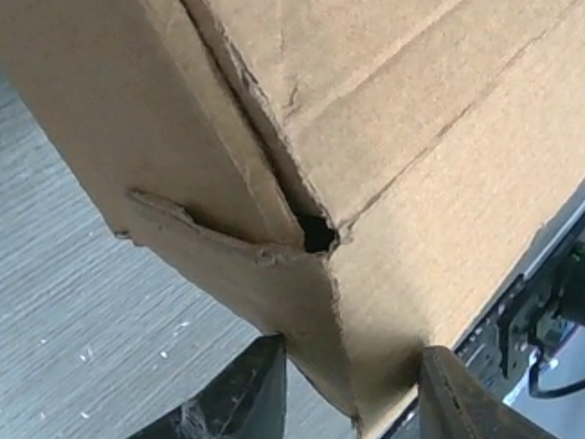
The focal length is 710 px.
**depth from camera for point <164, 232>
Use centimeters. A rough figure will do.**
About 14 centimeters

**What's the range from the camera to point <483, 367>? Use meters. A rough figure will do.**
About 0.50 meters

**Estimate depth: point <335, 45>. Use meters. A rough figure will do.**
About 0.10 meters

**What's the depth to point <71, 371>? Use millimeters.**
About 228 millimeters

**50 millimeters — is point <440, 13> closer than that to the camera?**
No

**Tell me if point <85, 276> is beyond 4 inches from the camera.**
Yes

